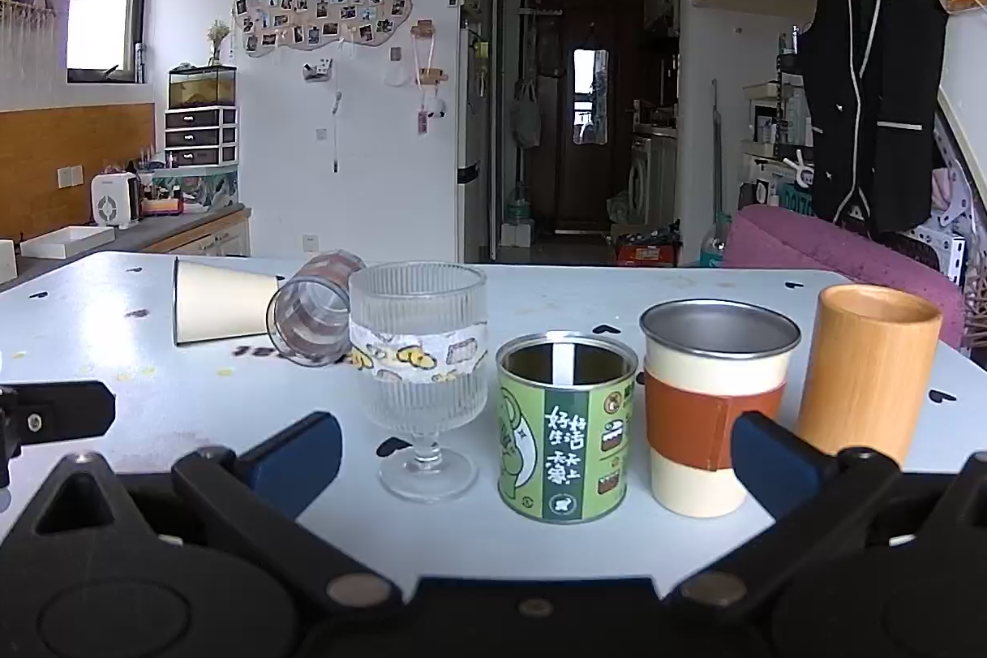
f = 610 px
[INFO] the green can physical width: 0.065 m
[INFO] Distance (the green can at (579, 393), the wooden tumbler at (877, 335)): 0.144 m
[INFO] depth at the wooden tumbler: 0.250 m
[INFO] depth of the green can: 0.274 m
